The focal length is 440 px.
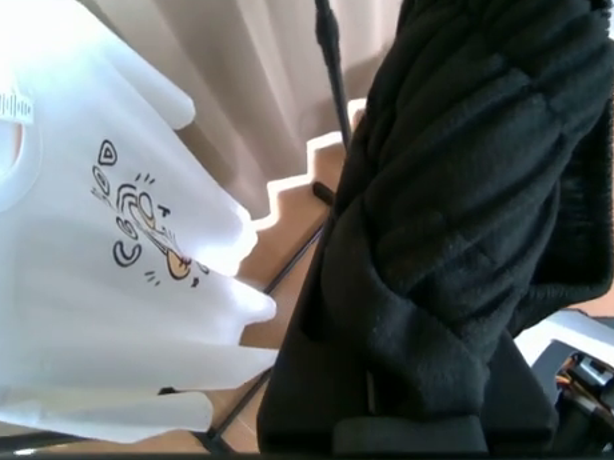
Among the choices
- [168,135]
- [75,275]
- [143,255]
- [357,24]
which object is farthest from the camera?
[357,24]

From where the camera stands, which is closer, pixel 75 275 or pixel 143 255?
pixel 75 275

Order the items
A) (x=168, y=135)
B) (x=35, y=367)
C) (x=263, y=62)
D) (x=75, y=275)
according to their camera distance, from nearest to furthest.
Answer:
(x=35, y=367)
(x=75, y=275)
(x=168, y=135)
(x=263, y=62)

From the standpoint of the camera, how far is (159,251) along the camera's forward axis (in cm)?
53.4

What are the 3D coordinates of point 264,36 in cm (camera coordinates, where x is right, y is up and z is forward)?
(-9.4, 44.8, 100.8)

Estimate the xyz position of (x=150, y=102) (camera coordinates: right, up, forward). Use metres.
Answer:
(-0.239, 0.198, 0.689)

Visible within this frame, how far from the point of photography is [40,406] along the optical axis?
0.317m

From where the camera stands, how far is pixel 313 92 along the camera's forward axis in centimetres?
127.0

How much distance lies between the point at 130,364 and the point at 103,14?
0.472 meters

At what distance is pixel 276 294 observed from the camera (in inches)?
52.99

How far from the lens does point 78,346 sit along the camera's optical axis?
369 millimetres

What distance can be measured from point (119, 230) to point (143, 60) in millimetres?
292

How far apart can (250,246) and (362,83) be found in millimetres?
671

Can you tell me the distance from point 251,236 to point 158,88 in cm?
49.4

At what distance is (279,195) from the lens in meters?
1.478

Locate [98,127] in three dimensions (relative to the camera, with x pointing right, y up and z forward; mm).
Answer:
(-252, 126, 550)

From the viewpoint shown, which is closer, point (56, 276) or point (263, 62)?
point (56, 276)

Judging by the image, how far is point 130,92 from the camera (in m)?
0.653

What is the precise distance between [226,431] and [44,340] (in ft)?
3.411

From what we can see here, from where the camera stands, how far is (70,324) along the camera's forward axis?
0.372 metres

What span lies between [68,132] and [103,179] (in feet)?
0.243

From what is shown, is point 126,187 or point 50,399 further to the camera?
point 126,187

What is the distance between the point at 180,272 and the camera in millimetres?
577
